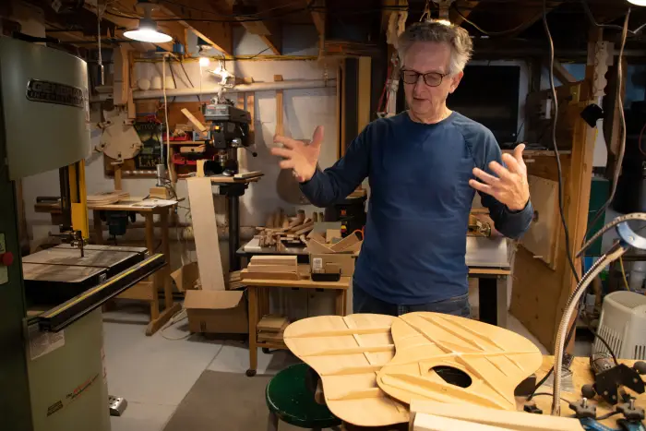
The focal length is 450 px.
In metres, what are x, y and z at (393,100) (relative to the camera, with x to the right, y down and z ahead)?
(0.42, -0.68, 2.64)

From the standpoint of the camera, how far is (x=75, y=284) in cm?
140

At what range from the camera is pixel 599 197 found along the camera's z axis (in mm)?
3137

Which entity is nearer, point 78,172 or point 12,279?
point 12,279

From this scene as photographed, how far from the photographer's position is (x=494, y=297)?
2.55 metres

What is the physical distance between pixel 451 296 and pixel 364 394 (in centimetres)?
68

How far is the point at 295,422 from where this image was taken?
1.44m

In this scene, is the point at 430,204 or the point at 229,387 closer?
the point at 430,204

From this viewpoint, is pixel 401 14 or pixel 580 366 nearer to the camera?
pixel 580 366

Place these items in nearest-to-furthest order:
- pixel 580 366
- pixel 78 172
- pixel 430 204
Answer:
pixel 580 366 < pixel 430 204 < pixel 78 172

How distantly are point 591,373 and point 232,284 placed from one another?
2.44 meters

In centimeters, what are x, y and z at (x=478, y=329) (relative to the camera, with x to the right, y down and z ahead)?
(39, 28, 112)

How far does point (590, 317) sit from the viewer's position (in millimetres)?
3104

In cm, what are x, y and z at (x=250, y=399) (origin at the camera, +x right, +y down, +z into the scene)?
(-41, 105, 255)

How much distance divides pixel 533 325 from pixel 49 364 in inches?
120

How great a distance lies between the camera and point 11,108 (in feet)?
4.06

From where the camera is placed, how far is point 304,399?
1.54m

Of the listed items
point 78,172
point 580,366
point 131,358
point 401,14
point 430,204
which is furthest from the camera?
point 131,358

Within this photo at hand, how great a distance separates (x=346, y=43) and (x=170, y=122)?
1.82m

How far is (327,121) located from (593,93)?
190 cm

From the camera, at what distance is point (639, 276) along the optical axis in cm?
313

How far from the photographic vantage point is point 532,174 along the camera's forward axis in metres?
3.23

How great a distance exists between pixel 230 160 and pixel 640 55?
3.02 metres
